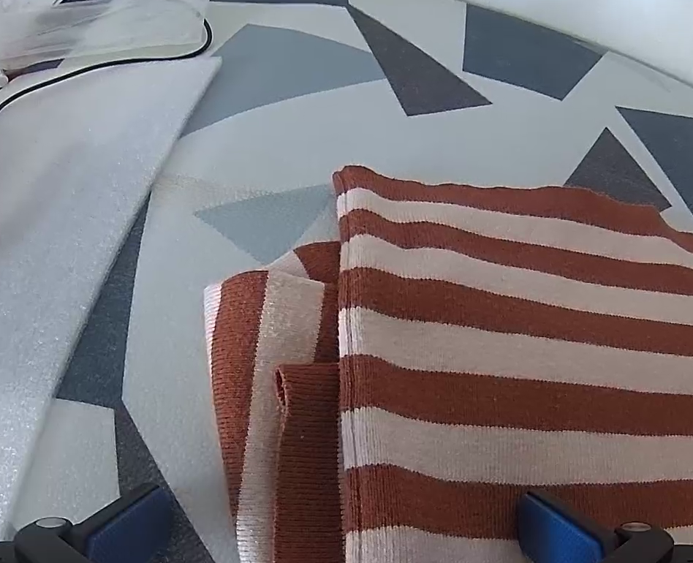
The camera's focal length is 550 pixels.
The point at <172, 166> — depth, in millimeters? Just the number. 232
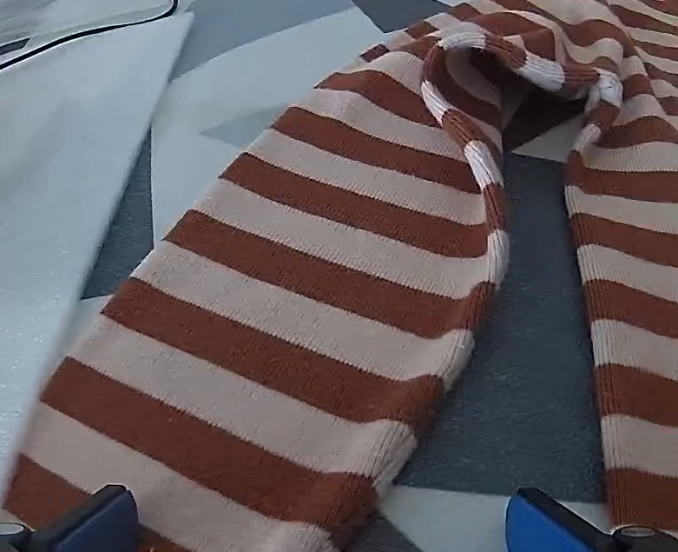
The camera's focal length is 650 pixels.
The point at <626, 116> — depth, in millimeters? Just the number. 255
